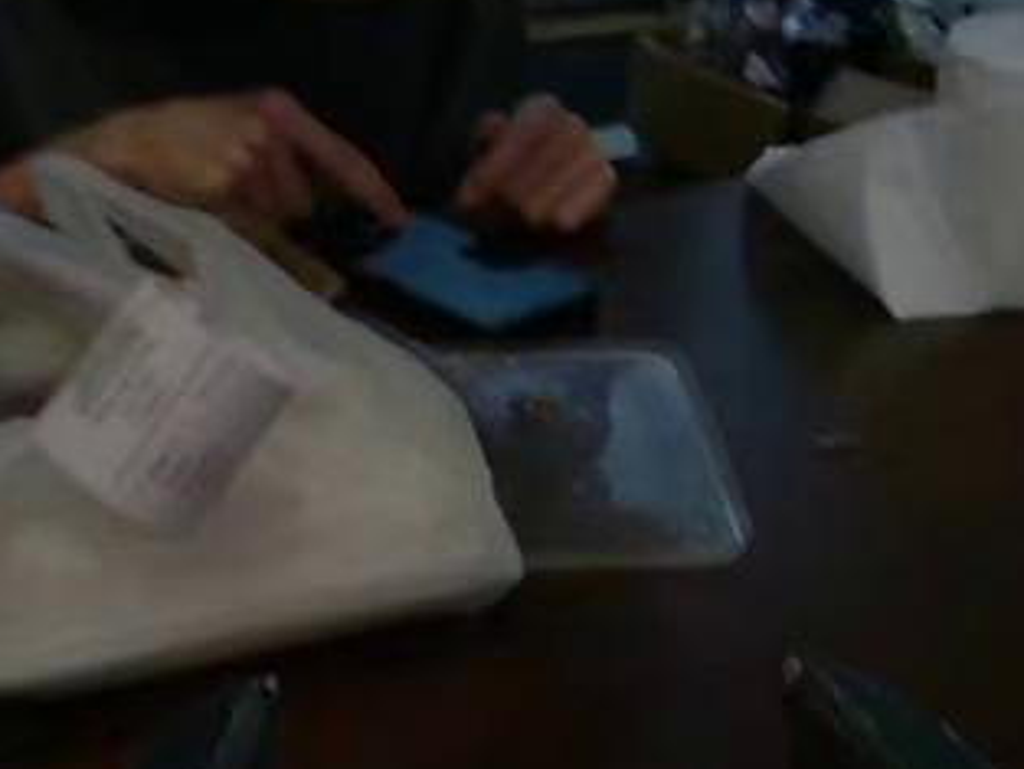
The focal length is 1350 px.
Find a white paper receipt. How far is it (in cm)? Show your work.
Pixel: (165, 404)
Endpoints: (101, 495), (218, 333)
Size in the image = √((218 − 101)² + (495 − 333)²) = 200 px
Real size ≈ 5.3 cm
Depth = focal length × real size / size in the image = 1350 × 5.3 / 200 = 35.8 cm
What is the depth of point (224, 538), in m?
0.38
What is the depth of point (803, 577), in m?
0.44
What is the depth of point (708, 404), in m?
0.54
